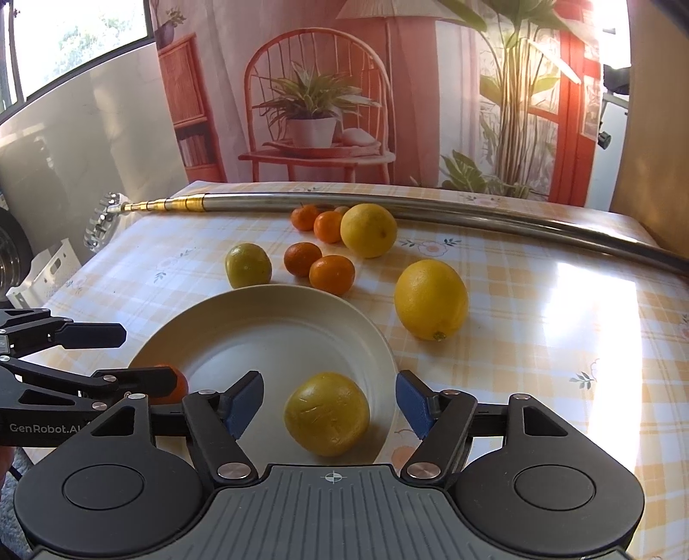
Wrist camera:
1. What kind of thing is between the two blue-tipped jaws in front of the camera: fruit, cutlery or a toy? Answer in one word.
Fruit
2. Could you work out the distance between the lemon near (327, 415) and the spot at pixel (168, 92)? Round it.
109 centimeters
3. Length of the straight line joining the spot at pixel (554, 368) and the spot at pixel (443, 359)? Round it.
9 centimeters
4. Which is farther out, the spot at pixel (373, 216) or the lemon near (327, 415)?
the spot at pixel (373, 216)
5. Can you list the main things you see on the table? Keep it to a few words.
Plate, assorted citrus-like fruit, long pole, checked tablecloth
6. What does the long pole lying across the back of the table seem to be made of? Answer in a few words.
Shiny metal
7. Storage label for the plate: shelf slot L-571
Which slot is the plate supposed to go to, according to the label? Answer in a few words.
Slot L-571
